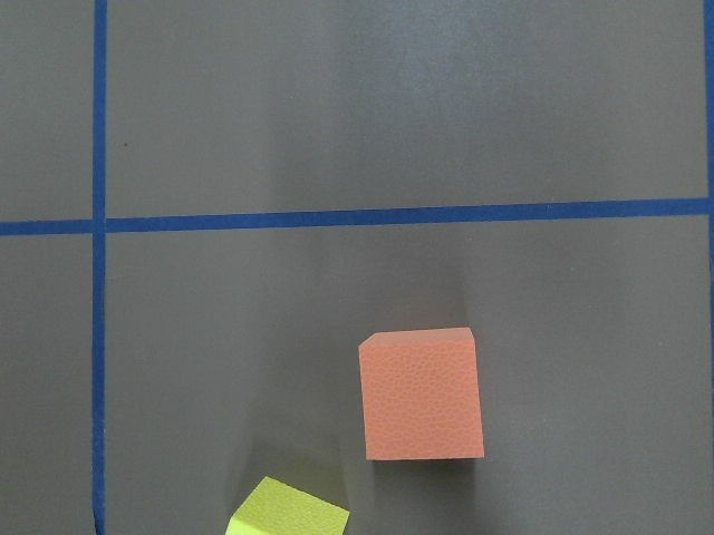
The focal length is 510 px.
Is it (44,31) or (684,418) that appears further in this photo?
(44,31)

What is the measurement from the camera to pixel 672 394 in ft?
1.00

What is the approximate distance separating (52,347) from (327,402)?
20.4 cm

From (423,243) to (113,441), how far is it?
25.6 cm

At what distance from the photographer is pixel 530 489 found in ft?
1.04

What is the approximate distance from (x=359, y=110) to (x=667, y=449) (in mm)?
281

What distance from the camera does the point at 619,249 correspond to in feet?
1.02

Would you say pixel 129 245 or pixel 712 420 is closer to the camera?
pixel 712 420

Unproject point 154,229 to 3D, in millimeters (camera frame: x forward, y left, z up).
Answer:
(358, 141, 25)

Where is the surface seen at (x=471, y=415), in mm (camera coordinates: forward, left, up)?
(262, -58, -76)

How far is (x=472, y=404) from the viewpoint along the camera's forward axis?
0.858ft

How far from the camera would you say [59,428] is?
0.37 meters

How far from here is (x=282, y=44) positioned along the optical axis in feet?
1.13

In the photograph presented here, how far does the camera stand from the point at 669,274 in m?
0.31

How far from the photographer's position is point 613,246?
312mm

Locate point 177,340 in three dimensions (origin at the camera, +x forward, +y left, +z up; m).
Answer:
(0.354, 0.123, -0.052)

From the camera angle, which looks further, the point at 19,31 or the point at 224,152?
the point at 19,31

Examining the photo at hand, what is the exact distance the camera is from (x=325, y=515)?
31.9 cm

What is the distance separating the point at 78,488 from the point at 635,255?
404mm

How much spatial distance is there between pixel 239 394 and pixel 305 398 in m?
0.05

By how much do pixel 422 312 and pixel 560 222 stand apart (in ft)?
0.33
